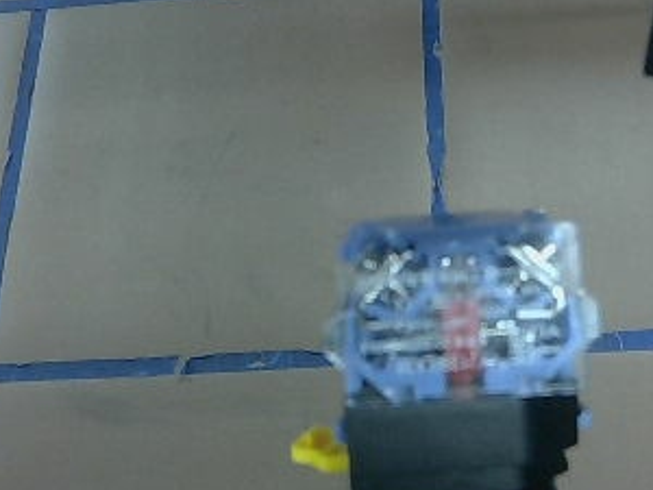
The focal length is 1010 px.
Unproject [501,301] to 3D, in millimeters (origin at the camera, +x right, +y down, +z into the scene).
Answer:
(23, 7, 132)

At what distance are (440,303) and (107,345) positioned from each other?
409 mm

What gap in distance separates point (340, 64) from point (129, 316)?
182 mm

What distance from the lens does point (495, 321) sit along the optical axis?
0.432 feet

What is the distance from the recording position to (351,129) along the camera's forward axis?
550 mm

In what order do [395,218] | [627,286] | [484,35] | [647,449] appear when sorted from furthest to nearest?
1. [484,35]
2. [395,218]
3. [627,286]
4. [647,449]

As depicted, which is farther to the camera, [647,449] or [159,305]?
[159,305]

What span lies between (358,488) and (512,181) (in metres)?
0.400

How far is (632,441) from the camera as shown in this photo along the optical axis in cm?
45.5

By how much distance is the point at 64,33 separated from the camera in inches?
24.06

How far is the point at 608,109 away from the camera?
530mm

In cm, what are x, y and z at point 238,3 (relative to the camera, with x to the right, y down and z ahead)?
(-5.2, -14.3, 60.0)

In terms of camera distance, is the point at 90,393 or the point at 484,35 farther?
the point at 484,35

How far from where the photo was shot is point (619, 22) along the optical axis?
55.2 cm

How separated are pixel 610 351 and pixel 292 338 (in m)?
0.155

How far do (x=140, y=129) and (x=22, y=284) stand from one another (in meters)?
0.106

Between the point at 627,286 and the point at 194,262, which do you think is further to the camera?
the point at 194,262

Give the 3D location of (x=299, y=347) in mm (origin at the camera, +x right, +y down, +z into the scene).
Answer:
(-13, 51, 501)

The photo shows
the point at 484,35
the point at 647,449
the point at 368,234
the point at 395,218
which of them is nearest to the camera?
the point at 368,234

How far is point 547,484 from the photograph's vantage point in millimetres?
139

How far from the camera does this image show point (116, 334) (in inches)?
20.53

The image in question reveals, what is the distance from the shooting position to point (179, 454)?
489 millimetres

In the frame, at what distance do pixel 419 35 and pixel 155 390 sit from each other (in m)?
0.243
